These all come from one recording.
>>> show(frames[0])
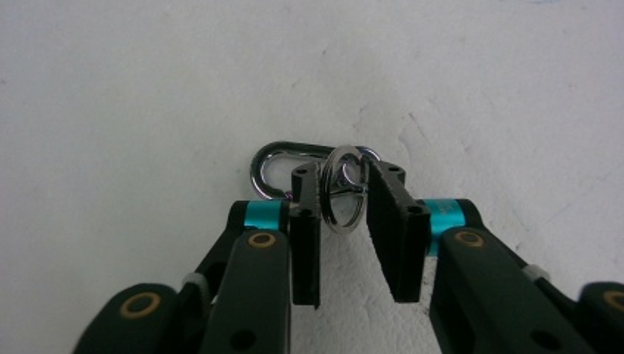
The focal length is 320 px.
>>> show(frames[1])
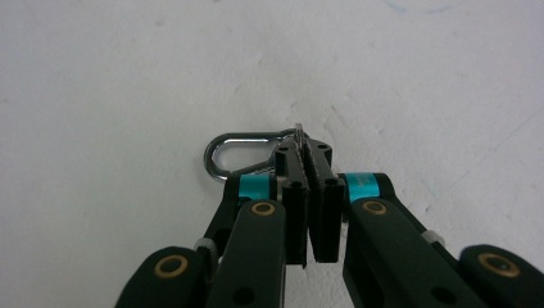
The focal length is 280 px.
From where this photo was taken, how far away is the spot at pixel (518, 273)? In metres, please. About 0.050 m
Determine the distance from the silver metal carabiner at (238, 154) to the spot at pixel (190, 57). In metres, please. About 0.058 m
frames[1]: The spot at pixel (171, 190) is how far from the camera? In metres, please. About 0.128 m
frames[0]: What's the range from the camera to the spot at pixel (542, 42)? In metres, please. About 0.139 m
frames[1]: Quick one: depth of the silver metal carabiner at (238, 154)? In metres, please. About 0.134 m
